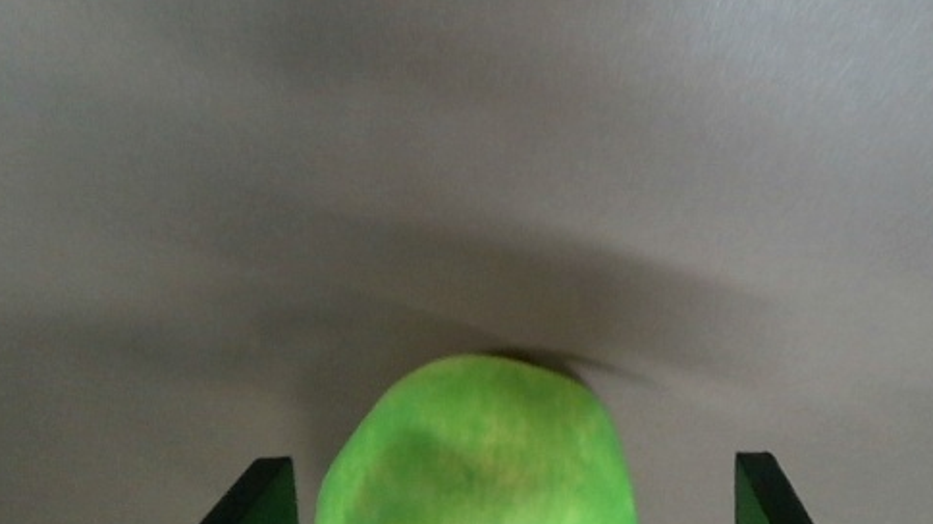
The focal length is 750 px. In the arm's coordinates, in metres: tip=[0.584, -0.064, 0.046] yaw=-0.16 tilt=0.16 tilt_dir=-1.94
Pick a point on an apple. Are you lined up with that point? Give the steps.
Apple: pixel (475, 513)
Where the gripper would land: (516, 468)
Gap right in the picture: about -0.007 m
Gap up in the picture: about -0.002 m
Picture right, in the arm's axes = (cos(yaw), sin(yaw)) = (cos(-0.16), sin(-0.16)) = (0.987, -0.159)
Picture up, in the arm's axes = (-sin(yaw), cos(yaw)) = (0.159, 0.987)
Move = gap right * picture right + gap up * picture up = -0.007 * (0.987, -0.159) + (-0.002) * (0.159, 0.987) = (-0.007, -0.001) m
New position = tip + move = (0.584, -0.064) + (-0.007, -0.001) = (0.577, -0.065) m
Length of the move = sqrt((-0.007)^2 + (-0.001)^2) = 0.007 m
Lined up (within 0.02 m)? 0.007 < 0.02, so yes
